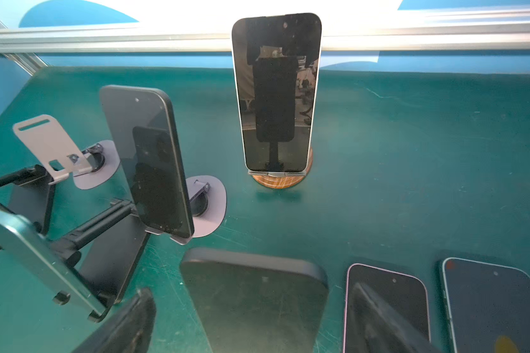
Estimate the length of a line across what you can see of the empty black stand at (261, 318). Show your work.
True size ≈ 7.0 cm
Edges: (196, 310), (319, 325)
Size in pixels = √((319 − 196)² + (325 − 310)²) = 124 px
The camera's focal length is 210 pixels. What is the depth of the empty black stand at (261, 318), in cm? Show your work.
Distance = focal length × true size ÷ size in pixels = 210 × 7.0 ÷ 124 = 11.9 cm
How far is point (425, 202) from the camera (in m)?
0.25
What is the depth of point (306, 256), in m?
0.24
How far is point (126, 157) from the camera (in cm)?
20.4
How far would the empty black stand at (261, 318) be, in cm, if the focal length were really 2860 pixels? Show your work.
Distance = focal length × true size ÷ size in pixels = 2860 × 7.0 ÷ 124 = 161.5 cm
